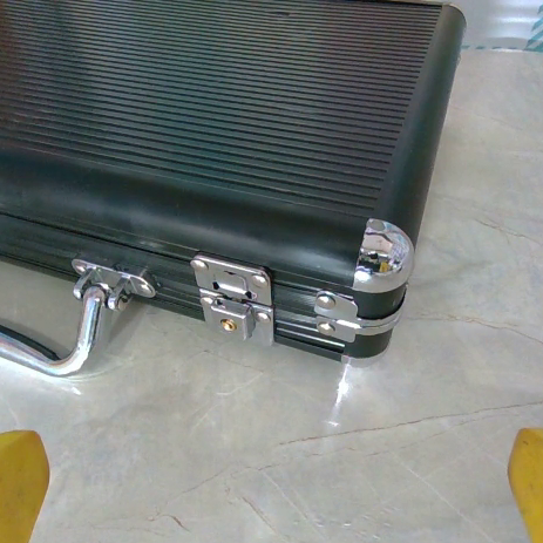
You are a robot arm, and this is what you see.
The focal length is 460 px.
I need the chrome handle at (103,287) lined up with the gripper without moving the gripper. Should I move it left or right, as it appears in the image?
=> right
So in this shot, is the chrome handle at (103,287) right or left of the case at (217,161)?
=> left
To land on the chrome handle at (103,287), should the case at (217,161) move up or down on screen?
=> down
